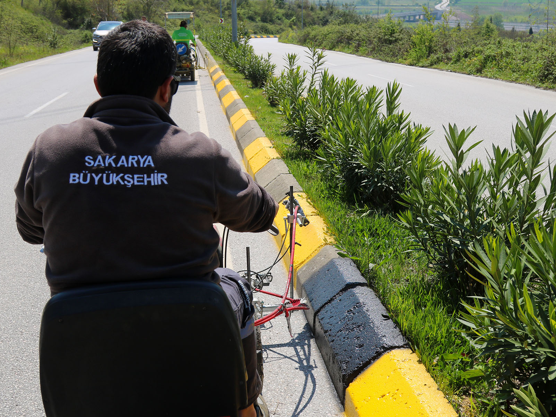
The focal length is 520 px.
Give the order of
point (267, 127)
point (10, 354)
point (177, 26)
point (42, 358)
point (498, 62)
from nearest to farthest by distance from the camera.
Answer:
point (42, 358) < point (10, 354) < point (267, 127) < point (498, 62) < point (177, 26)

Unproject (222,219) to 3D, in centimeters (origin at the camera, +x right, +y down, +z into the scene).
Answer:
(-20, 4, 193)

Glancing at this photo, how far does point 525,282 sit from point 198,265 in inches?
47.5

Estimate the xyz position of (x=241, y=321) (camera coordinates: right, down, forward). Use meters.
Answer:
(-0.15, 0.45, 2.10)

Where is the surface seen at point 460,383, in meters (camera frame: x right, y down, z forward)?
(0.84, 0.81, 2.46)

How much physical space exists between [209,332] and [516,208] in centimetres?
206

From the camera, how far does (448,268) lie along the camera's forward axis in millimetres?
3206

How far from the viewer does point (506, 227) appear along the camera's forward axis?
2.79 meters

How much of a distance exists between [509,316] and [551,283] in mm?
195

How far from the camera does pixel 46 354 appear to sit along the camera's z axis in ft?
4.76

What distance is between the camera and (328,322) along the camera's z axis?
312 cm

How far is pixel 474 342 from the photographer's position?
7.33ft

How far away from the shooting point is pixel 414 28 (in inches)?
997

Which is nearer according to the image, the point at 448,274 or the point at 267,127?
the point at 448,274

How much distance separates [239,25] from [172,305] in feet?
135

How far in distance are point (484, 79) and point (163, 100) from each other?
16590 mm

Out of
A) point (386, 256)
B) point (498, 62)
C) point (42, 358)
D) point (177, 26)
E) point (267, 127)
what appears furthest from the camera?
point (177, 26)

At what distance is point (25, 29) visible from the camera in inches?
1624

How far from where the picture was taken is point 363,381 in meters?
2.62

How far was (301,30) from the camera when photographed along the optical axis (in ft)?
167

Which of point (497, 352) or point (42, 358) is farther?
point (497, 352)

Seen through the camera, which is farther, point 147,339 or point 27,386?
point 27,386

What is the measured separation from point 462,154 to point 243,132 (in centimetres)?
580
